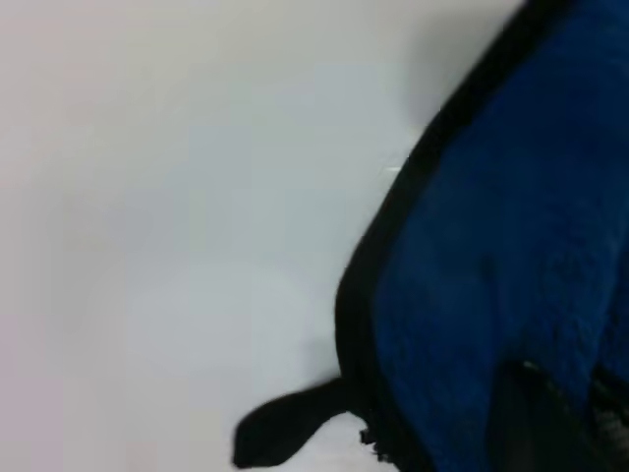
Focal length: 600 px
### Taking depth into account, what's the distance between the point at 306,15 and the point at 586,386 in millimetres? Roughly is fine. Tell me briefly.
101 mm or so.

### I want the one farther from the camera, the point at 306,15 or the point at 500,394. Answer in a sentence.
The point at 306,15 is more distant.

### which of the point at 398,20 and the point at 542,450 does the camera see from farther away
Tell me briefly.
The point at 398,20, I'd say.

### How far away does the point at 511,375 sit from the point where this was shot in millimetres? Roughly is fine. Answer in a sentence.
It's 119 mm away.

